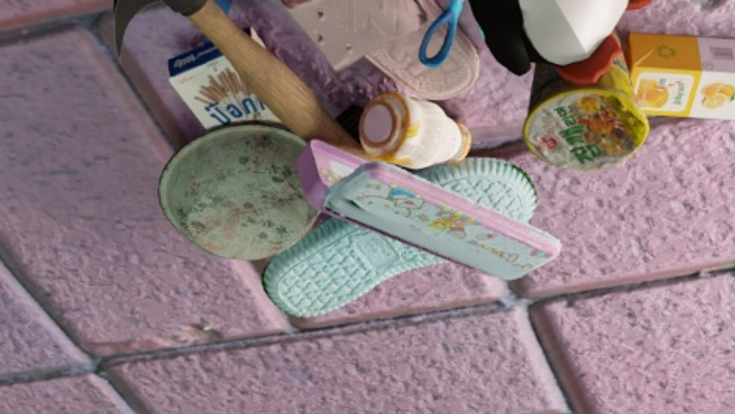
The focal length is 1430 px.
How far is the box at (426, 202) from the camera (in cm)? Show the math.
Edges: (297, 167), (551, 261)
Actual size across the view ≈ 23.0 cm
Size in pixels = √((551 - 297)² + (261 - 167)²) = 271 px
Depth = focal length × actual size / size in pixels = 1430 × 23.0 / 271 = 121.4 cm
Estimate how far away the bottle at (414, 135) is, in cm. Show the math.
Edges: (360, 118), (470, 149)
Actual size across the view ≈ 10.0 cm
Size in pixels = √((470 - 360)² + (149 - 118)²) = 114 px
Depth = focal length × actual size / size in pixels = 1430 × 10.0 / 114 = 125.4 cm
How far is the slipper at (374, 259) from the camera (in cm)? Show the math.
Edges: (268, 298), (527, 173)
Actual size across the view ≈ 27.3 cm
Size in pixels = √((527 - 268)² + (298 - 173)²) = 288 px
Depth = focal length × actual size / size in pixels = 1430 × 27.3 / 288 = 135.6 cm
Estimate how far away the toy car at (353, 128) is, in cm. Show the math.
Edges: (337, 121), (399, 122)
Actual size across the view ≈ 5.6 cm
Size in pixels = √((399 - 337)² + (122 - 121)²) = 62 px
Depth = focal length × actual size / size in pixels = 1430 × 5.6 / 62 = 129.2 cm
